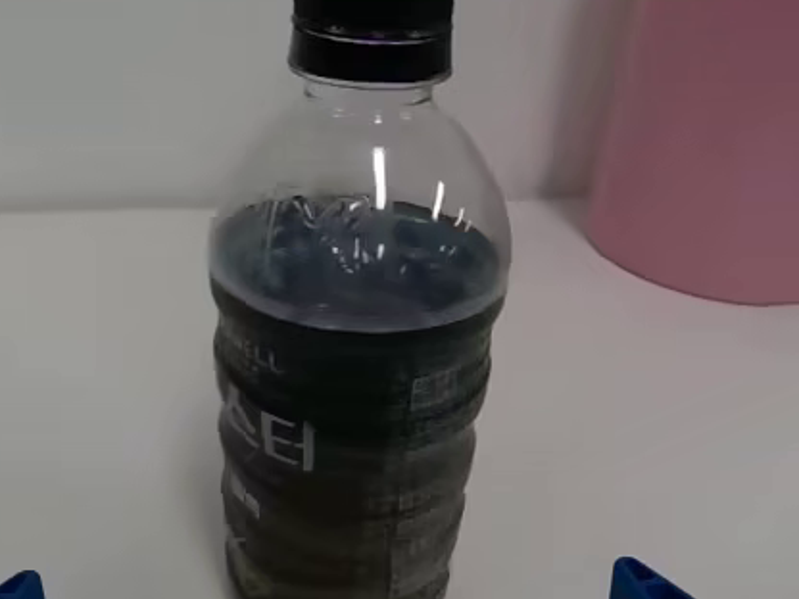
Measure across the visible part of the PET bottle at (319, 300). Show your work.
Physical span ≈ 6.4 cm
Edges: (214, 300), (504, 300)
Apparent span = 504 - 214 = 290 px
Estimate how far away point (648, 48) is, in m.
0.393
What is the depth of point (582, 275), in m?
0.437
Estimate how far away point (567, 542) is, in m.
0.259
